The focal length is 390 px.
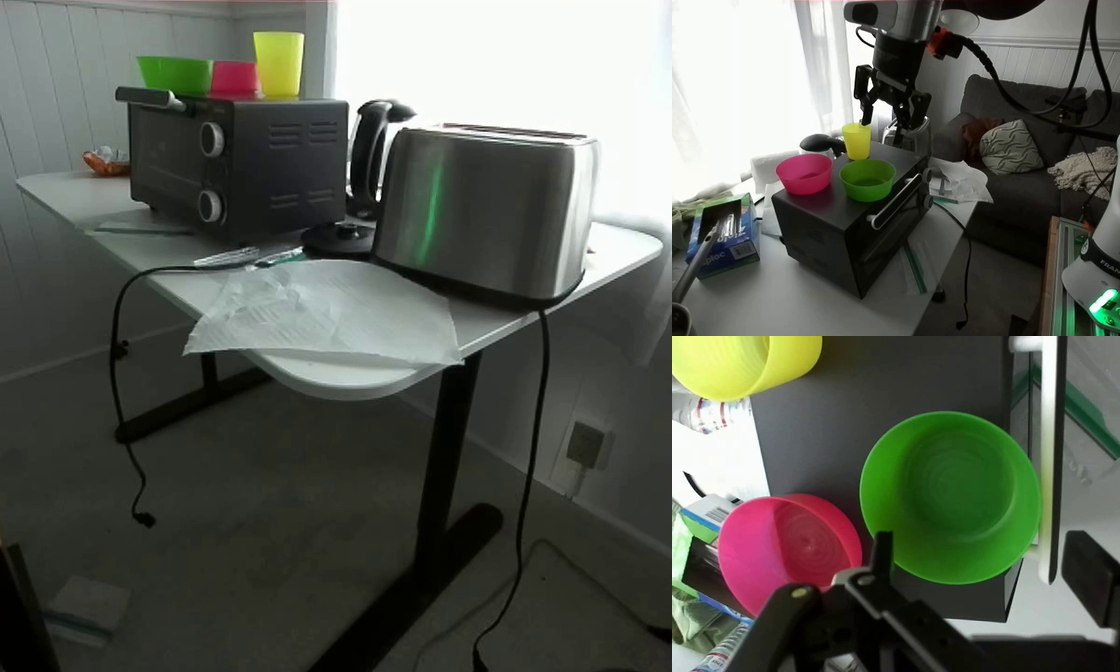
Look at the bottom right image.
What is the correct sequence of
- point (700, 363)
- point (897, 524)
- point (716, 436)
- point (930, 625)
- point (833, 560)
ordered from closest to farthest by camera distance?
point (930, 625), point (700, 363), point (897, 524), point (833, 560), point (716, 436)

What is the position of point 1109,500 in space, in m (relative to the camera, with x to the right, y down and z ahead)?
(0.261, -0.005, 0.470)

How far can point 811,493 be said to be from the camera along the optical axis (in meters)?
0.336

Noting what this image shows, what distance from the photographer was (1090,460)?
0.460 m

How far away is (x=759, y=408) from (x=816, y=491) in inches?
3.19

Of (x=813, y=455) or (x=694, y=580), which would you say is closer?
(x=813, y=455)

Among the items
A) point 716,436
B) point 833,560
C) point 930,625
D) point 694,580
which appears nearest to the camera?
point 930,625

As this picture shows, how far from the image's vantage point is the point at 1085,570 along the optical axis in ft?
0.459

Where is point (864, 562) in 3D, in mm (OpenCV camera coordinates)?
(-27, 49, 329)

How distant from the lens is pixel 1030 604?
538 mm

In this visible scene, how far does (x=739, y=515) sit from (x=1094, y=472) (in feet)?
1.296

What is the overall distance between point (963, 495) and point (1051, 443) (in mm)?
73

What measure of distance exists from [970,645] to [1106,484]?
452 millimetres

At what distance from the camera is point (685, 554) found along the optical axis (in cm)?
55.4

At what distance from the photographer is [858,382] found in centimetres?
29.3

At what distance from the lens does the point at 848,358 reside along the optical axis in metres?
0.290

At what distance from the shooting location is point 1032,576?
1.734 ft

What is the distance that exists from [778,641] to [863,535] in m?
0.237

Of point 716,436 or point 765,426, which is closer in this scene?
point 765,426

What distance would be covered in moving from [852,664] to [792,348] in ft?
1.663

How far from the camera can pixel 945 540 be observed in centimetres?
31.1

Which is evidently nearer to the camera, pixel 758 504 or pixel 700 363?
pixel 700 363

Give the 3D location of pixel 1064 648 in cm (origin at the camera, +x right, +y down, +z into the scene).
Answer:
(4.0, 3.4, 9.2)
